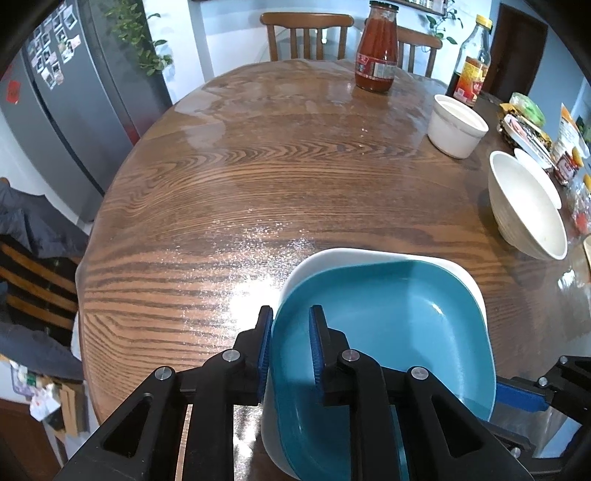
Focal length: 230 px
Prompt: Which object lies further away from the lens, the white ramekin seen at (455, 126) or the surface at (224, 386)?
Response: the white ramekin seen at (455, 126)

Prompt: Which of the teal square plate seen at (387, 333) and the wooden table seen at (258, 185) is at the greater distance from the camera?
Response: the wooden table

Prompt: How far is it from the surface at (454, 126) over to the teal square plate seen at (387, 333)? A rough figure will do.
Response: about 25 cm

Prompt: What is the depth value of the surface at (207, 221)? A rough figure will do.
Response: about 19 cm

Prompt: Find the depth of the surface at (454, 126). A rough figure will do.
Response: about 19 cm

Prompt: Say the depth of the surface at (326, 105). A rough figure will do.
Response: about 28 cm

